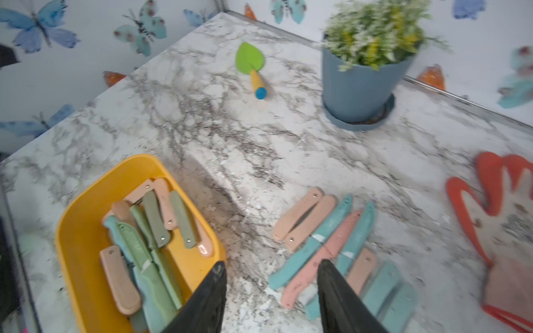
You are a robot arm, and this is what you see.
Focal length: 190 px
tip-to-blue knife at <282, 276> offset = 1 inch right, then 6 inches down, then 4 inches forward
